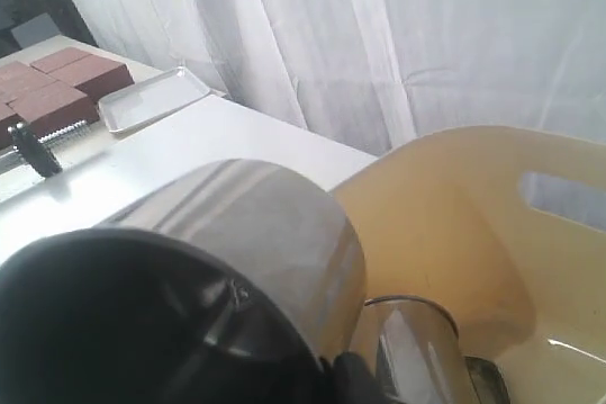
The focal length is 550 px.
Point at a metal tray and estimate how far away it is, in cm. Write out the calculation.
Location: (160, 100)
Endpoints: (103, 121), (198, 78)
Size in pixels = √((198 - 103)² + (121 - 78)²) = 104 px
Actual size ≈ 19.1 cm
Distance = focal length × actual size / size in pixels = 550 × 19.1 / 104 = 101.0 cm
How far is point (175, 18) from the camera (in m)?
1.101
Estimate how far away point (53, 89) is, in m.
1.099
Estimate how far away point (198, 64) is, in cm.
114.2
